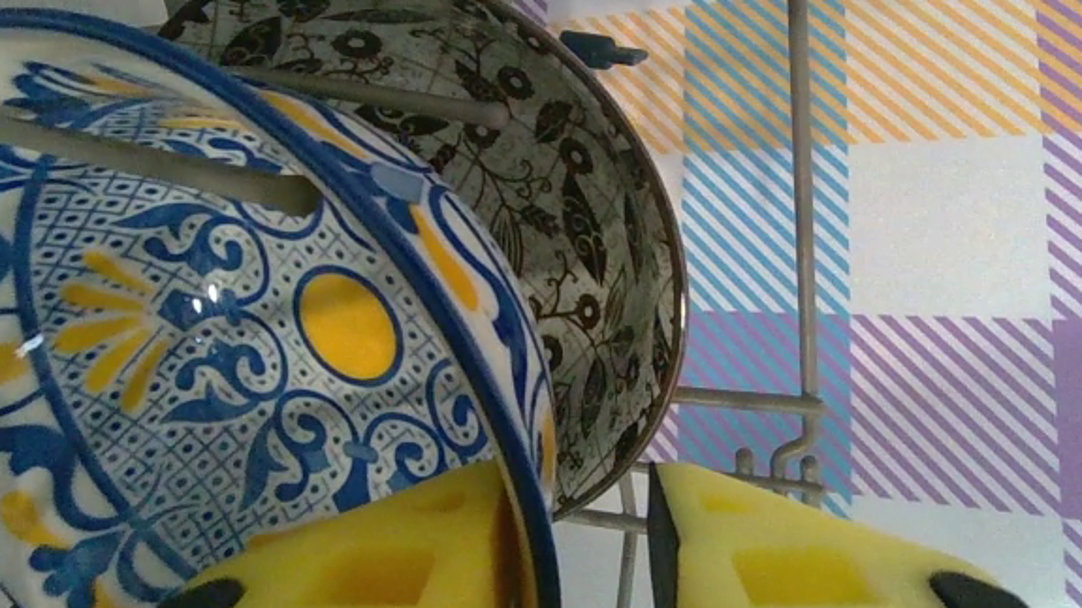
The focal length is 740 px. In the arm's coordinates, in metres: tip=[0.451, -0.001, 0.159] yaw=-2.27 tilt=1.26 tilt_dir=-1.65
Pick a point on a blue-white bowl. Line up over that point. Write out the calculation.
Blue-white bowl: pixel (224, 351)
Where the gripper would land: (92, 454)
Gap right in the image ≈ 0.013 m
Gap up in the image ≈ 0.017 m
Image right, in the arm's axes = (cos(yaw), sin(yaw)) = (cos(-2.27), sin(-2.27)) = (-0.644, -0.765)
Image up, in the arm's axes = (-sin(yaw), cos(yaw)) = (0.765, -0.644)
Move = gap right × image right + gap up × image up = 0.013 × (-0.644, -0.765) + 0.017 × (0.765, -0.644) = (0.005, -0.021) m
Goal = tip + move = (0.451, -0.001) + (0.005, -0.021) = (0.456, -0.022) m
Distance to move = √(0.005² + (-0.021)²) = 0.022 m
Lined up before the move (within 0.02 m)? 0.022 ≥ 0.02, so no
